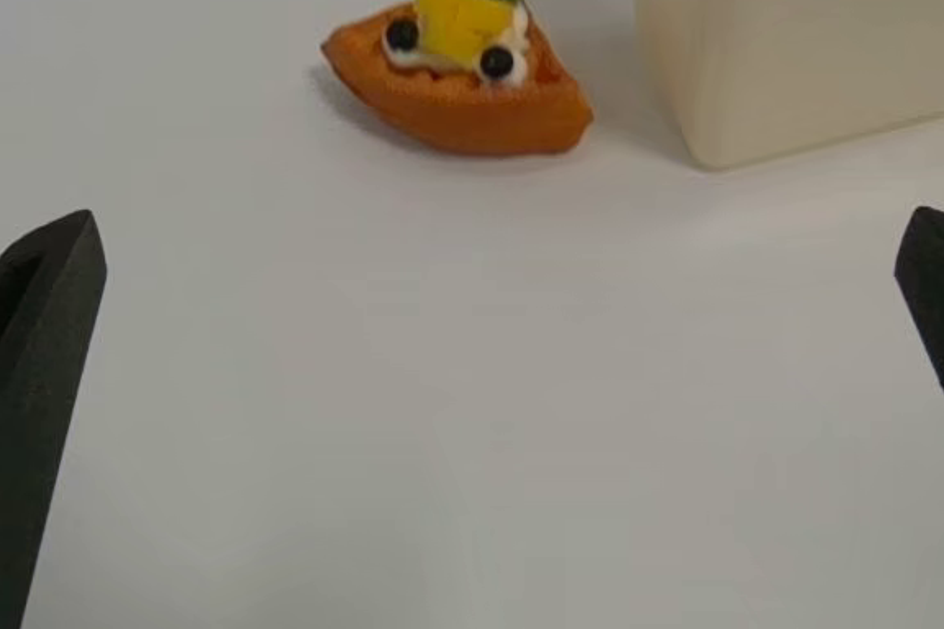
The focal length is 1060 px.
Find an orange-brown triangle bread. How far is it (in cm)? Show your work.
Pixel: (466, 115)
Edges: (331, 64), (584, 99)
Size in the image = √((584 − 331)² + (99 − 64)²) = 255 px
Physical size ≈ 10.4 cm
Distance = focal length × physical size ÷ size in the image = 1060 × 10.4 ÷ 255 = 43.2 cm
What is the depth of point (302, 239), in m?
0.420
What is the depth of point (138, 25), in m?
0.501
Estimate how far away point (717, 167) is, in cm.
40.3
